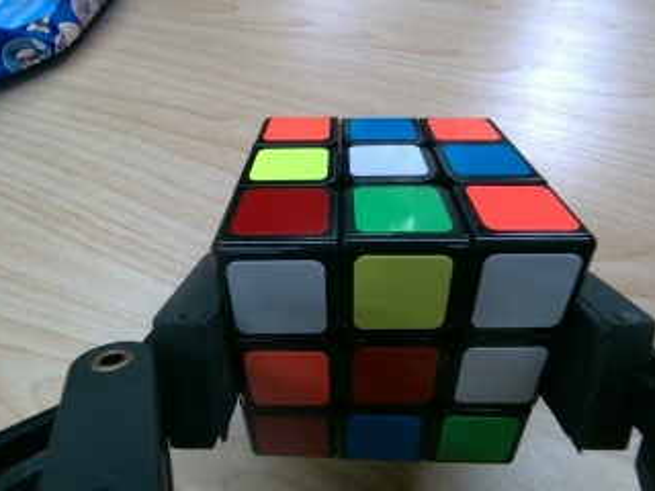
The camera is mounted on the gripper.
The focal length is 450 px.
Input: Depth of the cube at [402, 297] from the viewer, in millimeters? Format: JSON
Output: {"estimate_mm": 67}
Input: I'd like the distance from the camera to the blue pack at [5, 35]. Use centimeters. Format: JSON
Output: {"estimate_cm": 21.7}
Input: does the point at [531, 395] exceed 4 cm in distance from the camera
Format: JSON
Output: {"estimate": true}
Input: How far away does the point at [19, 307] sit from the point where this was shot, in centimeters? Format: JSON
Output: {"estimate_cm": 15.3}
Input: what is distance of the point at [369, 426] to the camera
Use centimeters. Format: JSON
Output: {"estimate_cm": 8.2}
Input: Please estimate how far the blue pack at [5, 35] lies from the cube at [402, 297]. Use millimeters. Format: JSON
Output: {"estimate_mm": 248}
